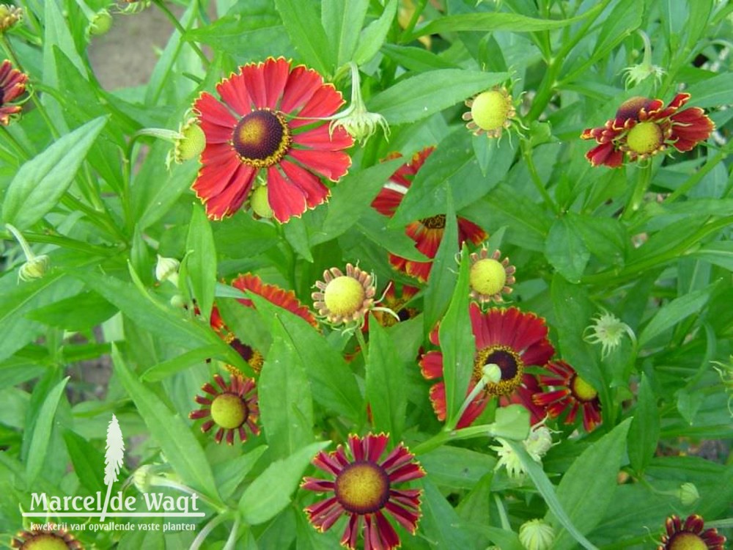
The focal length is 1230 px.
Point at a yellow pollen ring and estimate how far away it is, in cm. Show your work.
Pixel: (501, 363)
Opposite edges: (482, 348), (515, 389)
Span in the image = √((515 − 482)² + (389 − 348)²) = 53 px
Physical span ≈ 1.8 cm
Distance from the camera = focal length × physical span / span in the image = 1230 × 1.8 / 53 = 41.8 cm
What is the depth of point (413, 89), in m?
0.38
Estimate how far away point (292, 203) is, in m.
0.38
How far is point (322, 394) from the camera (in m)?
0.38
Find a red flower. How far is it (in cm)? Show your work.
Pixel: (270, 139)
Opposite edges: (210, 217), (319, 75)
Span in the image = √((319 − 210)² + (217 − 75)²) = 179 px
Physical span ≈ 5.7 cm
Distance from the camera = focal length × physical span / span in the image = 1230 × 5.7 / 179 = 39.2 cm
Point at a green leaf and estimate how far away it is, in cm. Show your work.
Pixel: (495, 23)
Opposite edges: (413, 33), (597, 11)
Span in the image = √((597 − 413)² + (33 − 11)²) = 185 px
Physical span ≈ 5.9 cm
Distance from the camera = focal length × physical span / span in the image = 1230 × 5.9 / 185 = 39.2 cm
